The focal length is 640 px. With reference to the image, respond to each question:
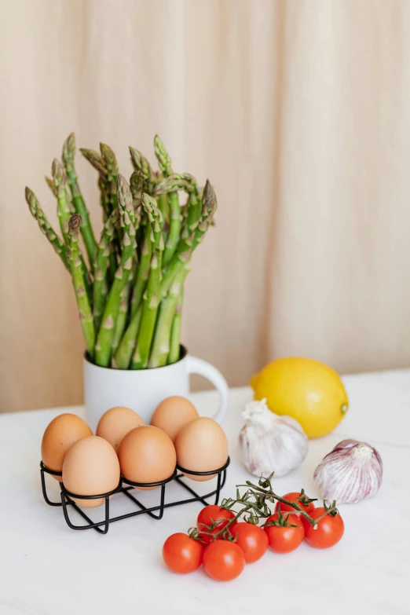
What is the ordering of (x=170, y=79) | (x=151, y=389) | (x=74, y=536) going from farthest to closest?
(x=170, y=79) > (x=151, y=389) > (x=74, y=536)

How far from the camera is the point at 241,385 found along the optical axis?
4.50 feet

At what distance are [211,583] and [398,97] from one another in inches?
37.9

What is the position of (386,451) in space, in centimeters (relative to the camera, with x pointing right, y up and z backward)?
(24, -19, -86)

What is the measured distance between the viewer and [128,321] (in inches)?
33.9

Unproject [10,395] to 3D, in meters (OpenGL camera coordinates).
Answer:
(-0.38, -0.17, -1.27)

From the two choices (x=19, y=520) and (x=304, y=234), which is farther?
(x=304, y=234)

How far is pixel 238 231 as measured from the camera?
1.29 m

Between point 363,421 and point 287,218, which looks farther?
point 287,218

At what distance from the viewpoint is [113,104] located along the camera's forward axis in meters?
1.14

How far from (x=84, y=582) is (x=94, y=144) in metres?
0.80

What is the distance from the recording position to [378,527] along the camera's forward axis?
26.9 inches

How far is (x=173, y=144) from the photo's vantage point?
1.14 m

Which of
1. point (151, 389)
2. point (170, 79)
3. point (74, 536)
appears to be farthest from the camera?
point (170, 79)

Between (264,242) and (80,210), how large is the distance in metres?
0.49

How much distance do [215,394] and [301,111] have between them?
531mm

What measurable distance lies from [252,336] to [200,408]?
374 millimetres

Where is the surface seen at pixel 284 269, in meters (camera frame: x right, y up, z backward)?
(0.15, 0.07, -1.24)

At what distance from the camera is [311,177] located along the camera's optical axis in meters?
1.20

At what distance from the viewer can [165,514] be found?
701mm

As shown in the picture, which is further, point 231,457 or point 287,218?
point 287,218

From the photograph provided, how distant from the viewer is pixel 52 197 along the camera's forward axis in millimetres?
1191

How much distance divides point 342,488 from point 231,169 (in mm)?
724
